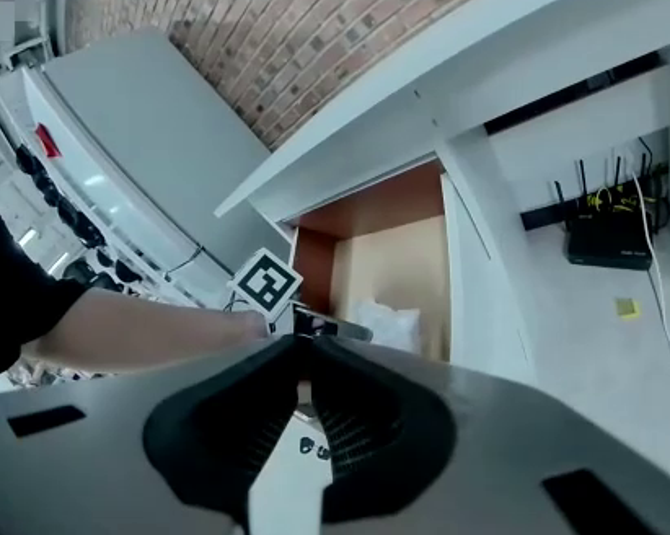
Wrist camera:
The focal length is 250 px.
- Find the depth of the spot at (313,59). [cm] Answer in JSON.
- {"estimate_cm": 63.9}
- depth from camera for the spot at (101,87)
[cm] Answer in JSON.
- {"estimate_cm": 45.5}
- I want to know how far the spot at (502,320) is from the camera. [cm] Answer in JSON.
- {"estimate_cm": 32.2}
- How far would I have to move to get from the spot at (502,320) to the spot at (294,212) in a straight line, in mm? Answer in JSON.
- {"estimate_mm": 361}
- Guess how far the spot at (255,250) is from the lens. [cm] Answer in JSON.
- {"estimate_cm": 87.6}
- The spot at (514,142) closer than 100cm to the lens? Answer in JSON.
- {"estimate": true}
